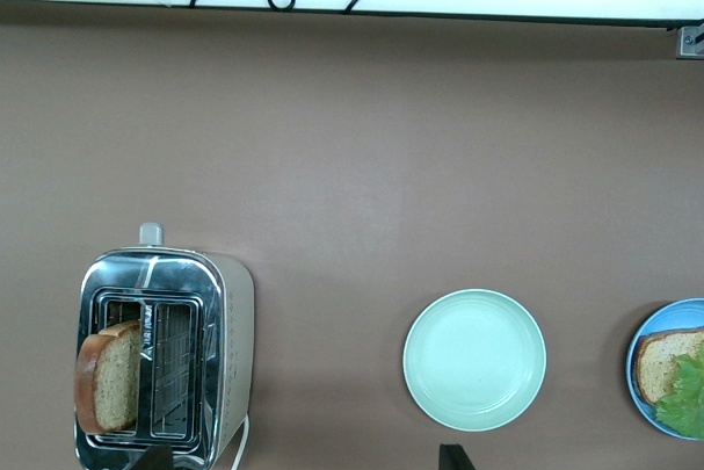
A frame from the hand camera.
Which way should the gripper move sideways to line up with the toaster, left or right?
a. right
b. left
b. left
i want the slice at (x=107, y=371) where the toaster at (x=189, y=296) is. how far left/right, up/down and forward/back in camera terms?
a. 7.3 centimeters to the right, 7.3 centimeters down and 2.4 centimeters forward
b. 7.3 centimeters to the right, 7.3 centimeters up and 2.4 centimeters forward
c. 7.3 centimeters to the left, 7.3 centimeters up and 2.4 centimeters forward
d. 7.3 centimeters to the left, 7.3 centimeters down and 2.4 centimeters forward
b. 7.3 centimeters to the right, 7.3 centimeters up and 2.4 centimeters forward
